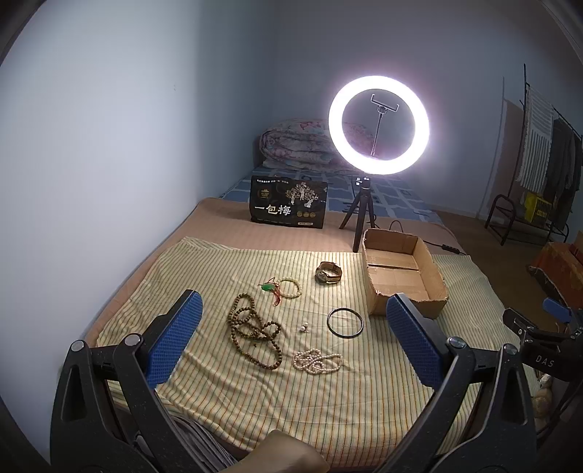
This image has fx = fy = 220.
- the surface at x=255, y=63 distance from viewpoint: 1008 mm
- the surface at x=207, y=365 camera distance: 285 mm
- line length the surface at x=255, y=63 to the surface at x=137, y=235: 1120 mm
- camera range to the surface at x=333, y=297: 436 mm
- farther of the surface at x=137, y=235 and the surface at x=304, y=175: the surface at x=304, y=175
- closer to camera (the surface at x=198, y=59 vs the surface at x=246, y=186): the surface at x=198, y=59
- the surface at x=304, y=175 → the surface at x=198, y=59 length: 836 mm
